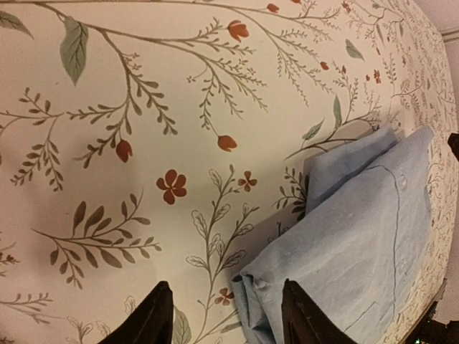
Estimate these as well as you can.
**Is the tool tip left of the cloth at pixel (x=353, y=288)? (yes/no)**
Yes

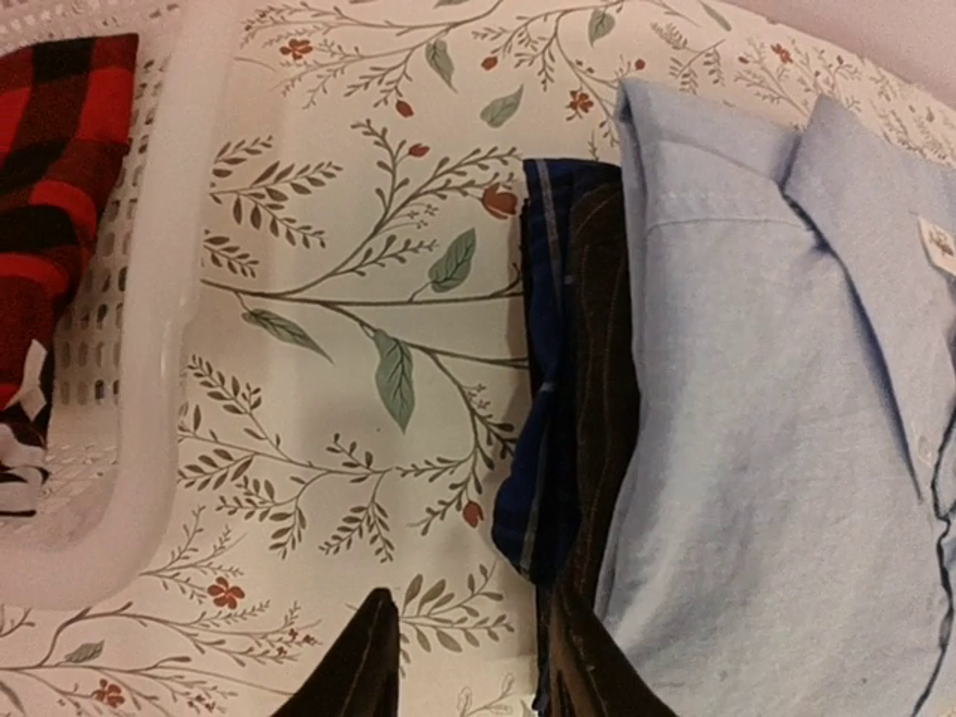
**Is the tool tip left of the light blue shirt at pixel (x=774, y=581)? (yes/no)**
Yes

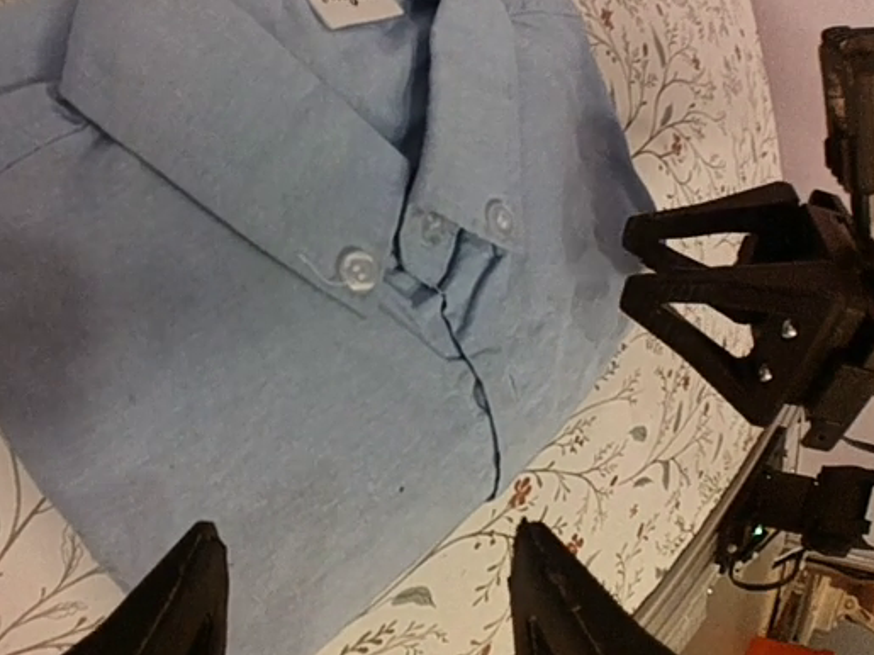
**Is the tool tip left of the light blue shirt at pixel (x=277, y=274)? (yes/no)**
No

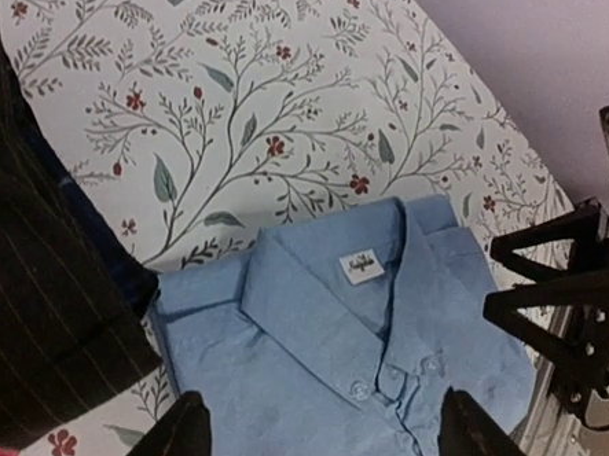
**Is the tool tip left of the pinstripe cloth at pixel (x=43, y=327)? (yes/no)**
No

